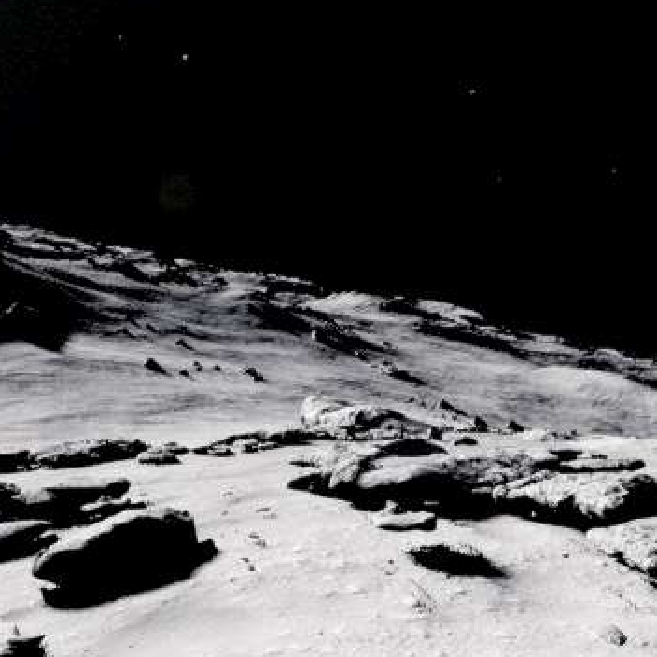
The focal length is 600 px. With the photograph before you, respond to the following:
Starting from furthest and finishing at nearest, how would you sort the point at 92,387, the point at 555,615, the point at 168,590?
the point at 92,387 > the point at 168,590 > the point at 555,615

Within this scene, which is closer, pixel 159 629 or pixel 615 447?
pixel 159 629

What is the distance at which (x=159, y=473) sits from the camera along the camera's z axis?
10934mm

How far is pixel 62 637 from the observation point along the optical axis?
3.31 m

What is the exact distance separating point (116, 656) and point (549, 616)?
2.31 m

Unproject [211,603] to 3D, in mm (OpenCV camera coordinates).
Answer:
(-721, 1673, 3623)

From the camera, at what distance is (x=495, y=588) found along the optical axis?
3919 millimetres

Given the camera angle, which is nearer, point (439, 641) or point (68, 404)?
point (439, 641)

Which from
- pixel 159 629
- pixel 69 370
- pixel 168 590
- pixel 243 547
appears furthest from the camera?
pixel 69 370

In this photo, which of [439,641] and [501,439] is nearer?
[439,641]

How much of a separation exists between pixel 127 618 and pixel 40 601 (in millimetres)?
983

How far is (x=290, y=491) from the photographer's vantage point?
768cm

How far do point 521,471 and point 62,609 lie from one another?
5156 mm

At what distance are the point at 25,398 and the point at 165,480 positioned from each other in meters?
41.2

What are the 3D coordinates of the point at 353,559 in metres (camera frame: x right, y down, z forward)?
(0.16, 1.71, 4.51)

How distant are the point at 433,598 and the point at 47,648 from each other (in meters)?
2.20

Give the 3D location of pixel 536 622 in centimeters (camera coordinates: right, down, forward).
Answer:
(109, 158, 336)

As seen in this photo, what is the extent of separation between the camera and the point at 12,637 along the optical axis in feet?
9.77

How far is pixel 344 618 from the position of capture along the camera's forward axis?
331cm

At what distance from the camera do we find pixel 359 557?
4.57 meters

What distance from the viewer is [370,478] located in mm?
6666

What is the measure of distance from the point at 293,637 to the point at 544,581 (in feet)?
6.25

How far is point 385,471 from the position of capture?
264 inches
